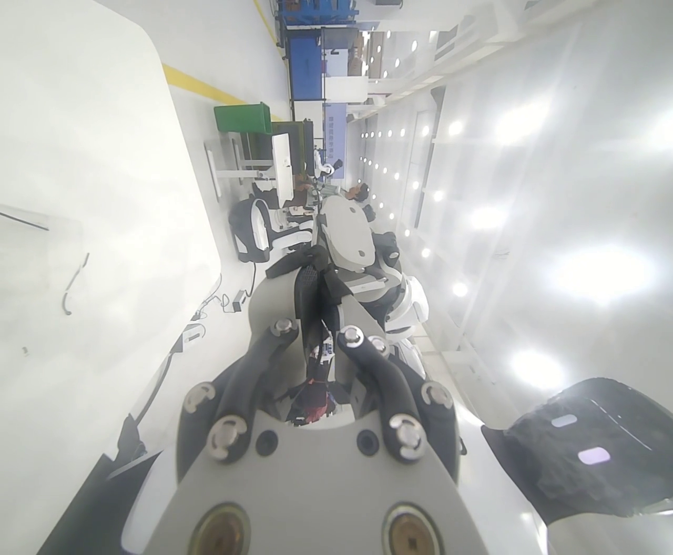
How far away does the spot at pixel x=191, y=187 sit from the point where this was shot?
0.63 meters from the camera.
Please estimate how far the spot at pixel x=548, y=196 lies from the spot at pixel x=531, y=30.
Roughly 2.54 meters.
Find the depth of the spot at pixel x=584, y=274.
Estimated at 3.20 meters.
